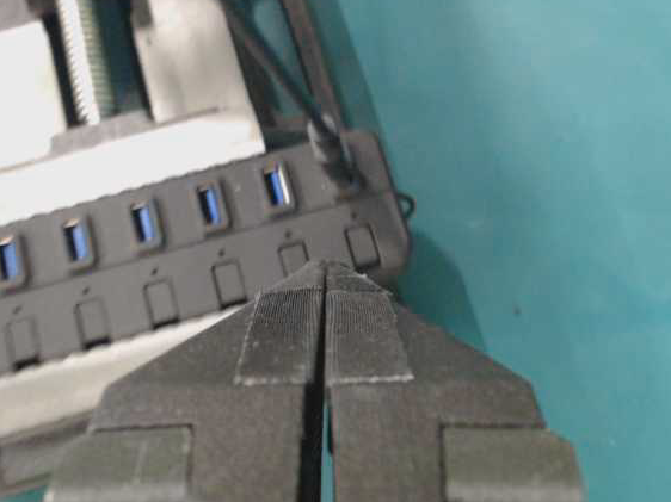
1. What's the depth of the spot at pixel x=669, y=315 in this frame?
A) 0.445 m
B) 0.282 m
B
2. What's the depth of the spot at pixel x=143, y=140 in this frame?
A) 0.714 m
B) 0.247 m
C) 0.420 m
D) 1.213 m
B
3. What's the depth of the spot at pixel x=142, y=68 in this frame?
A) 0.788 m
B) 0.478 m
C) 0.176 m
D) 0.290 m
D
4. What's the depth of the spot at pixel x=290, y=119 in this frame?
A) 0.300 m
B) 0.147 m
A
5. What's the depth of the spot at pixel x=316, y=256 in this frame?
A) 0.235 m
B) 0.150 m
A
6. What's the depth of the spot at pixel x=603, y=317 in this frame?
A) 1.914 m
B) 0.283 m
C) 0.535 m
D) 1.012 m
B
